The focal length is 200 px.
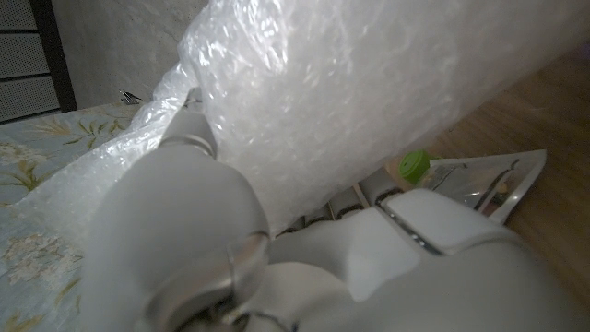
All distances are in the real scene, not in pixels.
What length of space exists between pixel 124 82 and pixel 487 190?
4.729 feet

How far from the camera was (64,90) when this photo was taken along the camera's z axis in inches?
46.98

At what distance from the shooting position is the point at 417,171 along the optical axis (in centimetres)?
25.2

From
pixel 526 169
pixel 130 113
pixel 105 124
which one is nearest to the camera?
pixel 526 169

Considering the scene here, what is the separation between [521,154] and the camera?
0.148 m

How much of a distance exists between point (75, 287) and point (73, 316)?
0.047m

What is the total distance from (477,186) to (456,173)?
0.025 meters

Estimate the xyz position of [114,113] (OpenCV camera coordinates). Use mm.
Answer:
(-627, -188, 732)

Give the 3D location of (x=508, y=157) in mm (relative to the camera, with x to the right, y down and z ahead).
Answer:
(165, -10, 155)

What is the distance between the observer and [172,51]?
910 mm

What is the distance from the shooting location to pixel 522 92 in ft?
0.665

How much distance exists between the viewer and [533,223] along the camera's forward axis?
140 millimetres

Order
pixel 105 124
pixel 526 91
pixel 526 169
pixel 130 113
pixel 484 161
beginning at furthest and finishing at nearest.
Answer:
pixel 130 113 → pixel 105 124 → pixel 526 91 → pixel 484 161 → pixel 526 169

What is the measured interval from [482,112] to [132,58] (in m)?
1.327

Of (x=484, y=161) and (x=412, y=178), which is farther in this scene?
(x=412, y=178)

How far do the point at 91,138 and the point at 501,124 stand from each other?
0.900 metres

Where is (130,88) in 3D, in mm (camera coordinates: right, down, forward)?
(-845, -400, 1083)

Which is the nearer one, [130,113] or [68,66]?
[130,113]

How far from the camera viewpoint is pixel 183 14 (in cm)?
82.5

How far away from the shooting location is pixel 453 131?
27.2 cm

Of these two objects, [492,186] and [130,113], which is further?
[130,113]

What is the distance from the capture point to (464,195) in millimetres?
166

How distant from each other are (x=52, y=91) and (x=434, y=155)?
1.812 metres
